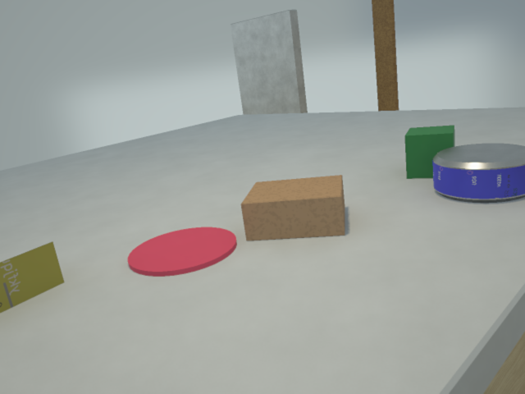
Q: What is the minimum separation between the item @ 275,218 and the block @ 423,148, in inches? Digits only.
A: 4.2
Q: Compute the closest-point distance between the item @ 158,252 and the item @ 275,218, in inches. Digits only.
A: 0.3
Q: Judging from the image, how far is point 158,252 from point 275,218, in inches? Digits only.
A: 3.8
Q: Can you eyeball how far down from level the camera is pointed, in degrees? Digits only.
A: 16
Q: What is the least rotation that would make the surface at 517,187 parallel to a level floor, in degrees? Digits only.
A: 90
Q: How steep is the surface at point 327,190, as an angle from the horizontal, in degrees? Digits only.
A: 0
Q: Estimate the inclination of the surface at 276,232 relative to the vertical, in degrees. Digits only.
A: 0
